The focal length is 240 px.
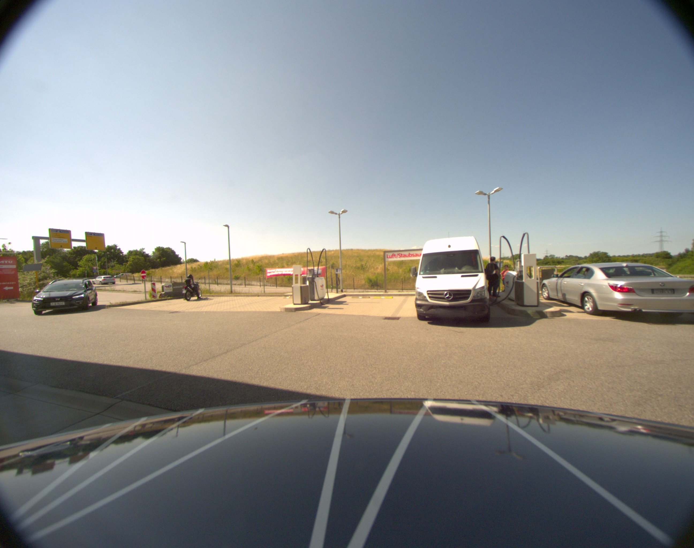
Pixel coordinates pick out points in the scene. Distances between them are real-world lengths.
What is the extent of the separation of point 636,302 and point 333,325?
7657mm

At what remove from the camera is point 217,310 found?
1181 cm

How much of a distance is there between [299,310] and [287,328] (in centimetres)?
223

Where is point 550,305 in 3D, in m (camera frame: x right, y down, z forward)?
(7.34, 1.06, 8.83)

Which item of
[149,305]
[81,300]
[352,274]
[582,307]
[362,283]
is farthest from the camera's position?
[352,274]

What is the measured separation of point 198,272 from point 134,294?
2580 cm

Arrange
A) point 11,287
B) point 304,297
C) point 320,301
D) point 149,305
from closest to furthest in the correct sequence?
point 304,297
point 320,301
point 149,305
point 11,287

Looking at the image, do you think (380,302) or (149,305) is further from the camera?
(149,305)

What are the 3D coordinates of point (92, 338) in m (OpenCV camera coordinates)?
(-7.57, 1.82, 7.22)

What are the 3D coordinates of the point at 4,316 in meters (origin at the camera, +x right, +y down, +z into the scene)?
(-17.37, 1.99, 12.32)

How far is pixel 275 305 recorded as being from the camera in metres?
12.2

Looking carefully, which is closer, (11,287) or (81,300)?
(81,300)

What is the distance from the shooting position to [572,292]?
783cm

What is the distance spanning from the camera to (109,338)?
282 inches

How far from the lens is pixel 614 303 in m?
6.20

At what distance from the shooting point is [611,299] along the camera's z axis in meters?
6.23

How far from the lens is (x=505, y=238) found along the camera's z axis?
905 centimetres

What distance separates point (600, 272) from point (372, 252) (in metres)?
46.1

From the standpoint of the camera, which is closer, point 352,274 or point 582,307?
point 582,307

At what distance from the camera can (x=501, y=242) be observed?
351 inches

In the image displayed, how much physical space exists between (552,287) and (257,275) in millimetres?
42054

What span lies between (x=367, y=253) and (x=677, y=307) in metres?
45.4

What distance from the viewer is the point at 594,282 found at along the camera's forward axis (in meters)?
7.06
